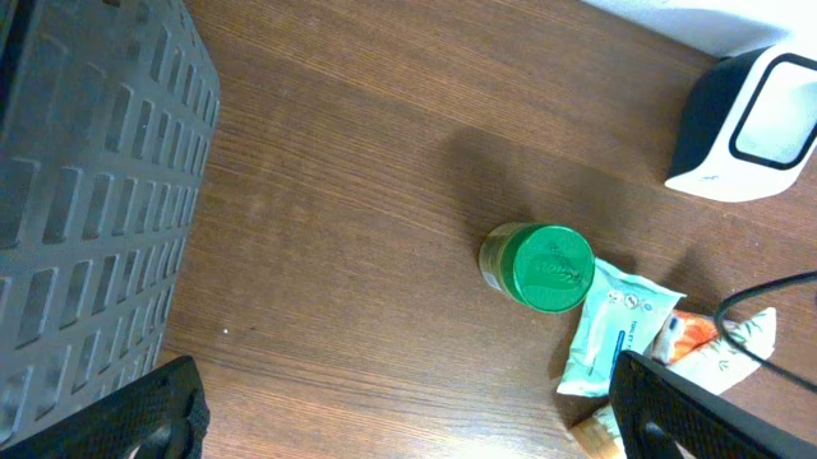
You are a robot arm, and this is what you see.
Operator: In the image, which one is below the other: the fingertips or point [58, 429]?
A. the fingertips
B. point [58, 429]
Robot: B
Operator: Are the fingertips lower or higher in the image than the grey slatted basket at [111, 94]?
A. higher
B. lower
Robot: B
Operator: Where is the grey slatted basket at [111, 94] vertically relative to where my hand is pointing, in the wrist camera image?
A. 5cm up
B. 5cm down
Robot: A
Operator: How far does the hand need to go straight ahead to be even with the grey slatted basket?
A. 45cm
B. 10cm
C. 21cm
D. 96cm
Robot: B
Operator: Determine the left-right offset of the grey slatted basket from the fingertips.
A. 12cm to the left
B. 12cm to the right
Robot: A
